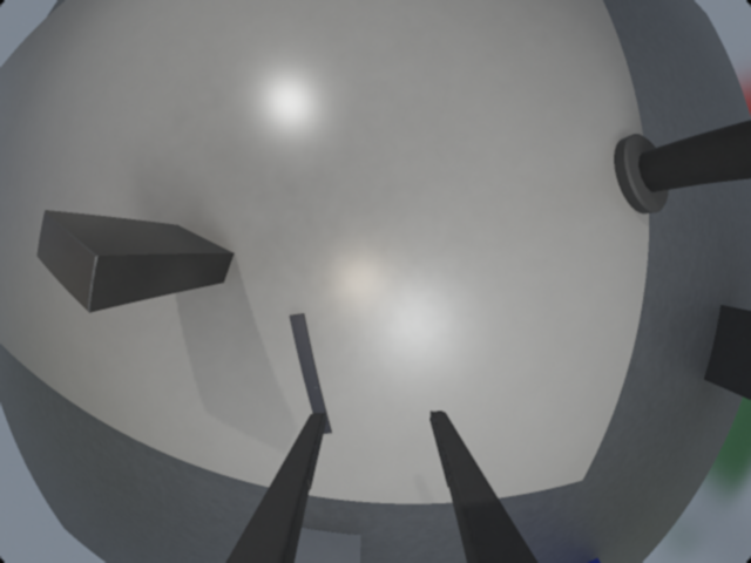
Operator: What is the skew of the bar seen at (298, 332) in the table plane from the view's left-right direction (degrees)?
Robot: 81 deg
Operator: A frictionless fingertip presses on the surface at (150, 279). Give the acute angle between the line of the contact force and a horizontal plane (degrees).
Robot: 0 deg
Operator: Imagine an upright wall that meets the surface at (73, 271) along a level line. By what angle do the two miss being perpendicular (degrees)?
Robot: 0 deg
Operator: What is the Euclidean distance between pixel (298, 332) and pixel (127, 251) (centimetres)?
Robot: 14.6 cm
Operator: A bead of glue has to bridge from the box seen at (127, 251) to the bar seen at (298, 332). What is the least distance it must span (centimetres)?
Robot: 6.5 cm
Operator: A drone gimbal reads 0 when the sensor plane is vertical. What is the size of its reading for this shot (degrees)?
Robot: 85 deg
